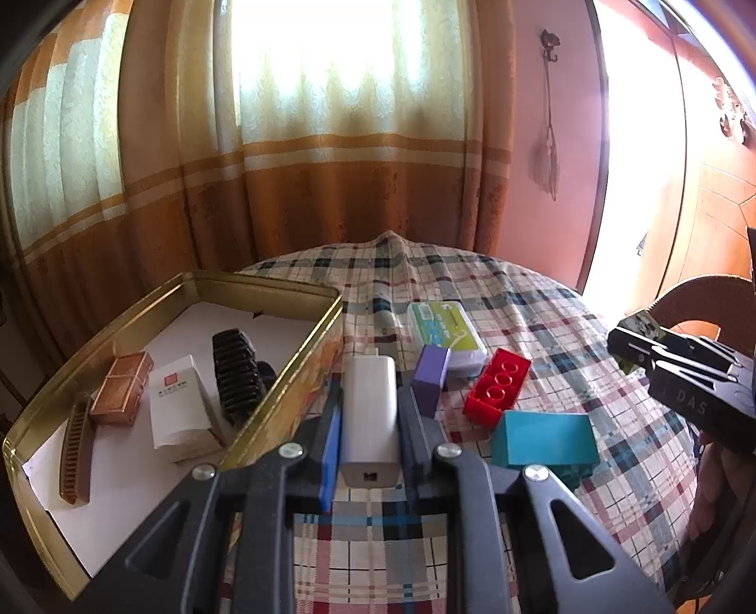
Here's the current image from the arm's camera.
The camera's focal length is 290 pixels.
| required jaw opening for the white charger at [368, 415] (centimetres) | 1.9 |
| the white charger at [368, 415] observed depth (centimetres) | 10.0 |
